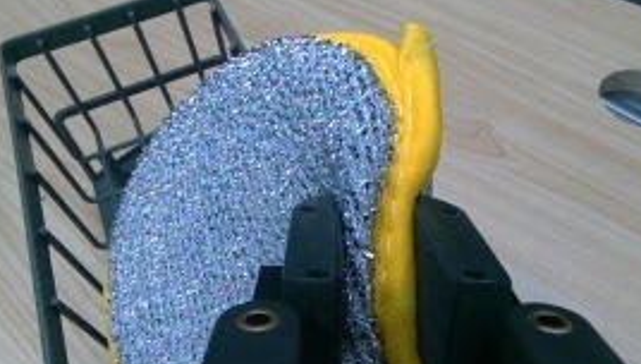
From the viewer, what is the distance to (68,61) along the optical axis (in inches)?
14.34

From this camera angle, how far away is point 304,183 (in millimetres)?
104

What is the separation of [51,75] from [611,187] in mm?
354

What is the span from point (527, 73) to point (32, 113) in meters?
0.314

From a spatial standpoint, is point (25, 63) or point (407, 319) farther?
point (25, 63)

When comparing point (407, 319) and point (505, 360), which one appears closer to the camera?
point (505, 360)

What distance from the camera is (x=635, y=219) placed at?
261 mm

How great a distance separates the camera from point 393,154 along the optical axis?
0.097m

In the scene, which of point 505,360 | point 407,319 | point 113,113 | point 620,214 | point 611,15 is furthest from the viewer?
point 611,15

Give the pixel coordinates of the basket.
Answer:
(63, 89)

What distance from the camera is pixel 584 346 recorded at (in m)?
0.063

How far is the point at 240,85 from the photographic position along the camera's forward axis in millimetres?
126

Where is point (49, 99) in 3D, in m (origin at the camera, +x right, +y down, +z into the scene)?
(-0.175, -0.053, 0.344)

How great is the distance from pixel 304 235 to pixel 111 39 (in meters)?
0.339

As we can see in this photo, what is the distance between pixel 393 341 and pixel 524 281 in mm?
180

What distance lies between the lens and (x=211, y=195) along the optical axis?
123 mm

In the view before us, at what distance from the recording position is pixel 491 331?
0.073 meters

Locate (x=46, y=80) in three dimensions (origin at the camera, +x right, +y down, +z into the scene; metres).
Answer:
(-0.182, -0.067, 0.356)
